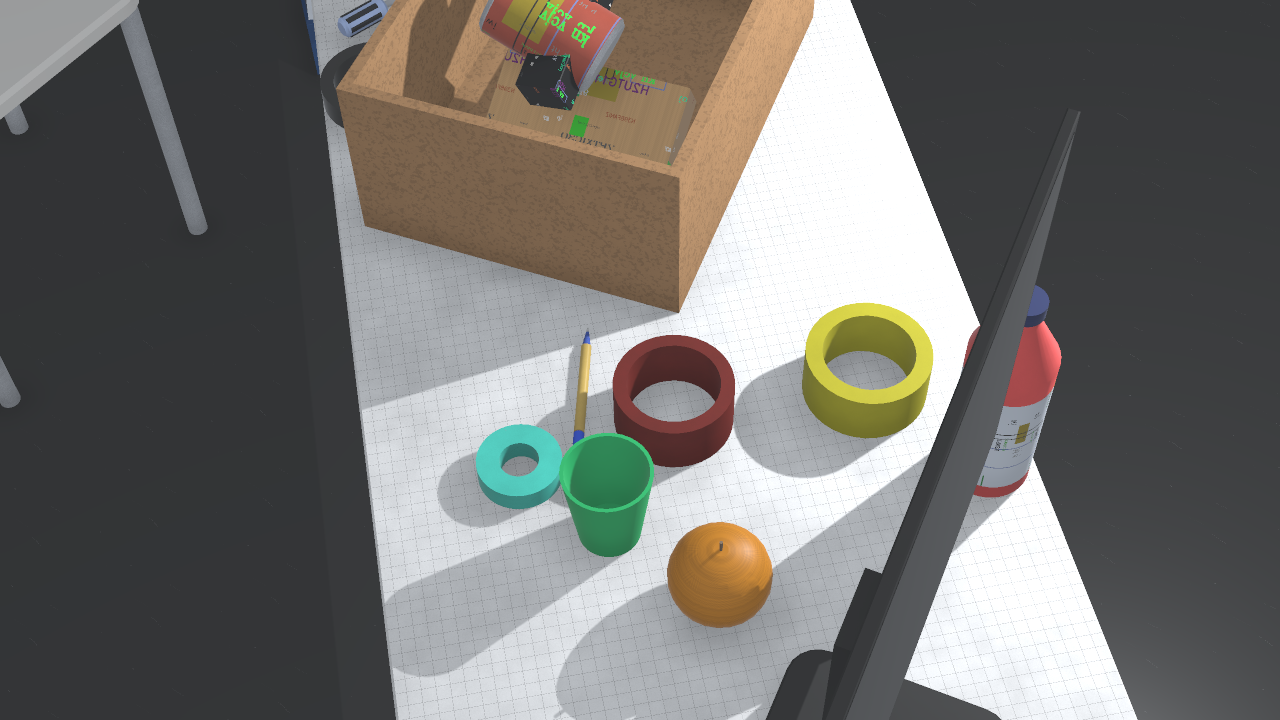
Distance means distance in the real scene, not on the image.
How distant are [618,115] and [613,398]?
0.30m

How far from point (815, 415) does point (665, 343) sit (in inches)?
5.42

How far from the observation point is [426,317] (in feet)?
4.92

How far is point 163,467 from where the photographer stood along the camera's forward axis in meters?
2.34

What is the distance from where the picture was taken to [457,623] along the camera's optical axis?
1.32m

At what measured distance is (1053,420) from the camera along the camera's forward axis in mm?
2363

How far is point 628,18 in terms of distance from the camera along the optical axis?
5.646 feet

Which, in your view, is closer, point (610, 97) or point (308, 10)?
point (610, 97)

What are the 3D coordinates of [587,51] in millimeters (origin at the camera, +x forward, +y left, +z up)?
(1495, 45, 266)

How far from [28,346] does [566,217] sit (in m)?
1.30

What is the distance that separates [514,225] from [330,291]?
1089 millimetres

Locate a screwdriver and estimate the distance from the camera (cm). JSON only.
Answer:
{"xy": [363, 17], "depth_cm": 170.5}

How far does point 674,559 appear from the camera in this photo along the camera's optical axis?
4.214ft

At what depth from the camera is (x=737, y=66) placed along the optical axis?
145.2cm

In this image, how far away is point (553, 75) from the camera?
1495 millimetres

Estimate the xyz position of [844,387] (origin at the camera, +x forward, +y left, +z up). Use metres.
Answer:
(1.388, -0.164, -0.022)

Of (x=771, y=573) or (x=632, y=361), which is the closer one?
(x=771, y=573)
